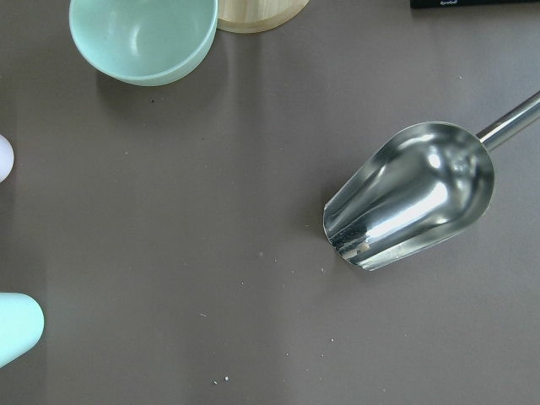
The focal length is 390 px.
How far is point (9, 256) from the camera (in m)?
0.384
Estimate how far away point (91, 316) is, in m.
0.370
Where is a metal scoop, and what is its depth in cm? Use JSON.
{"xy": [424, 187], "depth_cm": 33.2}
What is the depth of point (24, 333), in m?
0.340
